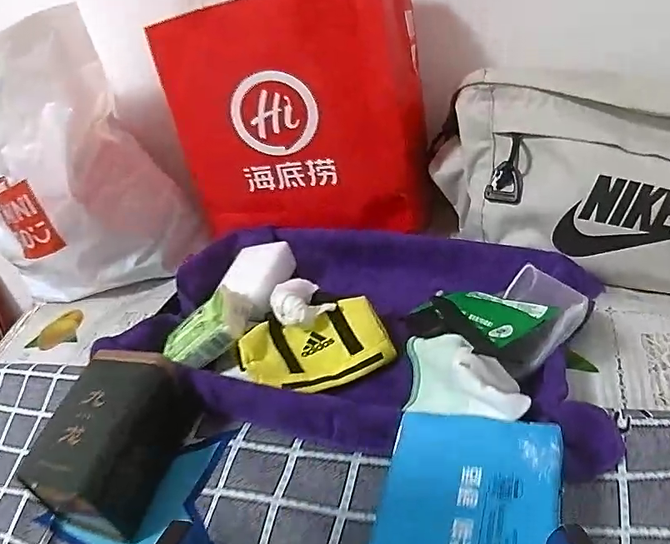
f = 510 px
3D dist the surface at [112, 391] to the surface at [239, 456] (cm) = 9.9
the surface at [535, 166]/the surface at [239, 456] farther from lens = surface at [535, 166]
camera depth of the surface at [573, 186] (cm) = 39.6
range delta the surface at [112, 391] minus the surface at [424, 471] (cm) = 8.8
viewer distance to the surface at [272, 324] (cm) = 39.1
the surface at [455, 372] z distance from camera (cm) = 26.9
